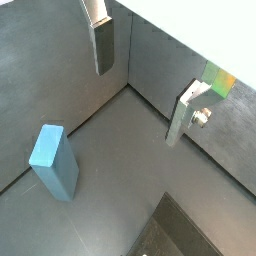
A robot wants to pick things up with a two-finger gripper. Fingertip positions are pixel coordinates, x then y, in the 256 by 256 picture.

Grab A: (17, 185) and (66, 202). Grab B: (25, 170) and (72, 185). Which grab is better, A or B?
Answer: B

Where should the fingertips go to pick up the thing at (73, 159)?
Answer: [[36, 193], [76, 134]]

